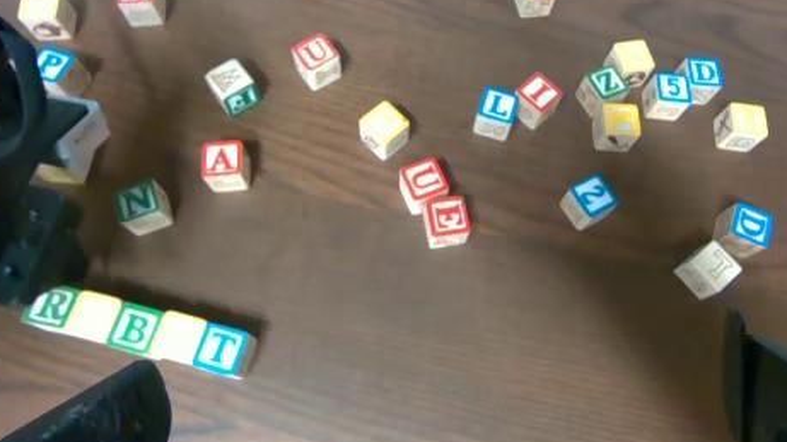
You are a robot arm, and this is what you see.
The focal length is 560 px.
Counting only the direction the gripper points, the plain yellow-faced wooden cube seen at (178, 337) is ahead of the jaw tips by 227 millimetres.
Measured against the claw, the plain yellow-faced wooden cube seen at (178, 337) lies left.
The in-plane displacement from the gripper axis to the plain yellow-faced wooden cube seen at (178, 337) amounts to 174 millimetres to the left and 169 millimetres down.
